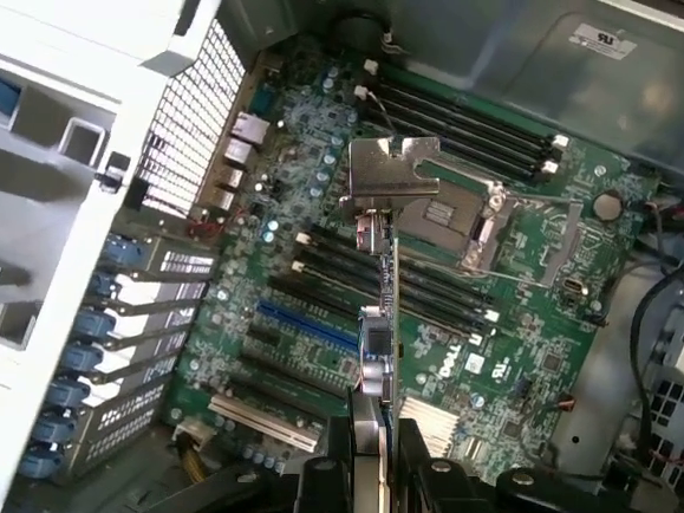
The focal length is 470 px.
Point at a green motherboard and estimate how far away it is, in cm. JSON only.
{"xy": [496, 336], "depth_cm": 34.6}
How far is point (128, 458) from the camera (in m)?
0.311
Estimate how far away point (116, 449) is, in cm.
30.9
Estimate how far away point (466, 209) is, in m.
0.344
